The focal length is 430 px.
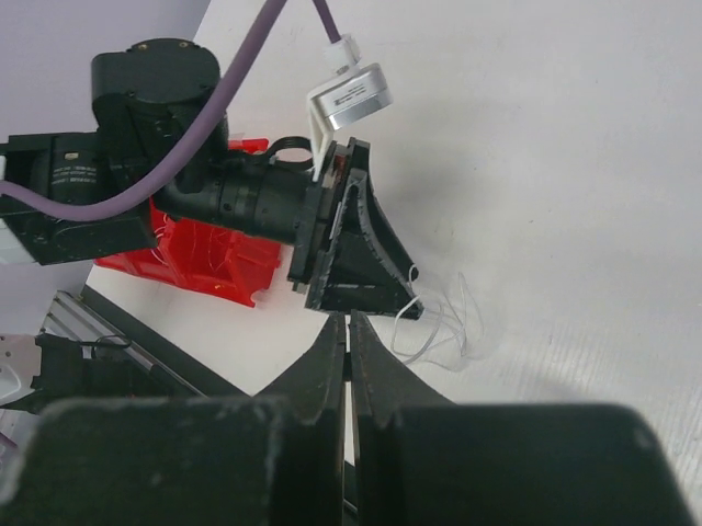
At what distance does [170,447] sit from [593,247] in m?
0.365

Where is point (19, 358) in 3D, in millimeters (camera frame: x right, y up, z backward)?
(-352, -95, -448)

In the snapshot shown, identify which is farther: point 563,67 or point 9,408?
point 9,408

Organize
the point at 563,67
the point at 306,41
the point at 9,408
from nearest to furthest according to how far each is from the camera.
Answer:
the point at 563,67 < the point at 9,408 < the point at 306,41

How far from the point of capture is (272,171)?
11.18 inches

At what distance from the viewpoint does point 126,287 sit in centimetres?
67.2

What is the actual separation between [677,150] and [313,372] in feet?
1.184

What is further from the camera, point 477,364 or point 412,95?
point 412,95

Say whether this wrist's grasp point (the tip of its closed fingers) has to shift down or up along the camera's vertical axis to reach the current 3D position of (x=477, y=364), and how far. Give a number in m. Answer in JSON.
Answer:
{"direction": "down", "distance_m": 0.062}

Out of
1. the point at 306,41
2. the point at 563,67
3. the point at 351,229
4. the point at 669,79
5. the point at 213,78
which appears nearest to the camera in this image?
the point at 213,78

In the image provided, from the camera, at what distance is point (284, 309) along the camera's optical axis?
0.484m

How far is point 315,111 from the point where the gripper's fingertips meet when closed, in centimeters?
15.6

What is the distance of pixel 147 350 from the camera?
601 millimetres

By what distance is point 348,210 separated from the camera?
26.9 centimetres

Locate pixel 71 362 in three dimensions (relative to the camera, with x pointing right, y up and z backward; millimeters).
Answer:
(-334, -111, -504)

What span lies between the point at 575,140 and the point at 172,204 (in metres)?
0.327

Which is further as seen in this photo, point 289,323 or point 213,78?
point 289,323

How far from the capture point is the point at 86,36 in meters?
0.710

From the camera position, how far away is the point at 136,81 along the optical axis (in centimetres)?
21.5

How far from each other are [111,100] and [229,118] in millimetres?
459

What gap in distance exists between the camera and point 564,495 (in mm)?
29

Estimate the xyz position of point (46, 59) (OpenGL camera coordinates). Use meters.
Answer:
(-0.488, 0.334, -0.677)

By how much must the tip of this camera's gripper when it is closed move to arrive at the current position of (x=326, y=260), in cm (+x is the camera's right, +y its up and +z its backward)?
(-1.5, 2.3, -12.8)

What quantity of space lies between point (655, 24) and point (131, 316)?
0.713m

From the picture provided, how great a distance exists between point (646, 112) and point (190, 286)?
1.618ft

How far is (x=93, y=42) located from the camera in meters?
0.721

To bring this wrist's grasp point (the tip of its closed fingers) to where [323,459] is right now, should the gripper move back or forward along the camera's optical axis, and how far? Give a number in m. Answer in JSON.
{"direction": "back", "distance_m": 0.100}
